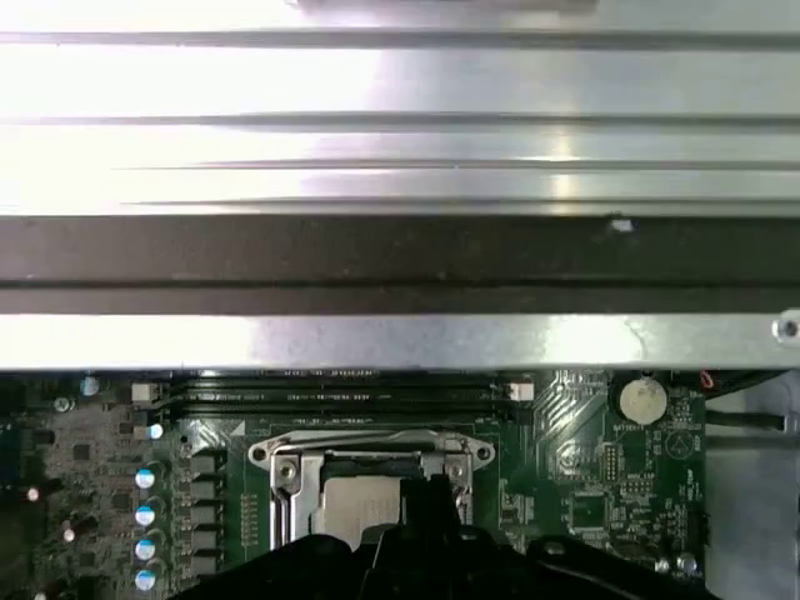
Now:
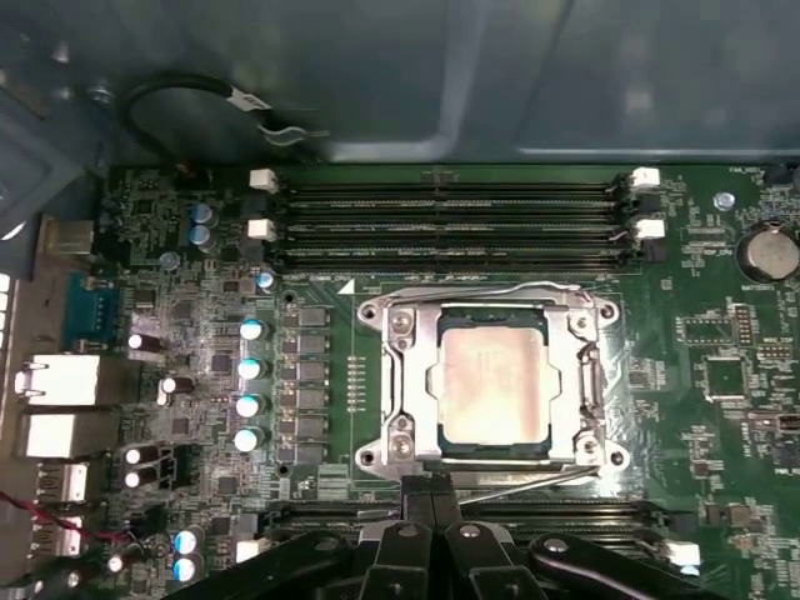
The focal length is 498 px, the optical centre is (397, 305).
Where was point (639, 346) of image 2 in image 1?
[512, 484]
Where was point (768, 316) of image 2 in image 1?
[634, 454]
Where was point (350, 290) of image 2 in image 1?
[241, 432]
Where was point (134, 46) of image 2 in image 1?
out of view
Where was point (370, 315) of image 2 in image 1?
[260, 457]
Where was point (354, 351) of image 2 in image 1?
[246, 490]
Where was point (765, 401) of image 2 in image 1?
[622, 532]
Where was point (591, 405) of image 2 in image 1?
hidden
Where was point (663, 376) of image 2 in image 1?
[531, 511]
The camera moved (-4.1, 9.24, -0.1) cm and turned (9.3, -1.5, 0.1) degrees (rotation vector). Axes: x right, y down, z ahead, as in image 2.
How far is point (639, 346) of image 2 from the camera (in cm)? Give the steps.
In image 1: (512, 484)
Lens distortion: small
With the camera's turn undone = (512, 484) rotated by (-9.3, 1.5, -0.1) degrees = (536, 583)
Disparity in y = 583 − 346 = 237 px
Pixels from centre = 583 − 305 = 278 px
Depth = (focal length × move down − pixels from centre × move ahead) / disparity = (498 × 9.24 − 278 × (-0.1)) / 237 = (4601.52 − (-27.8)) / 237 = 4629.32 / 237 = 19.5 cm
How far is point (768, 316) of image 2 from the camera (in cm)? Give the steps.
In image 1: (634, 454)
Lens distortion: small
With the camera's turn undone = (634, 454) rotated by (-9.3, 1.5, -0.1) degrees = (667, 550)
Disparity in y = 550 − 316 = 234 px
Pixels from centre = 550 − 305 = 245 px
Depth = (focal length × move down − pixels from centre × move ahead) / disparity = (498 × 9.24 − 245 × (-0.1)) / 234 = (4601.52 − (-24.5)) / 234 = 4626.02 / 234 = 19.8 cm
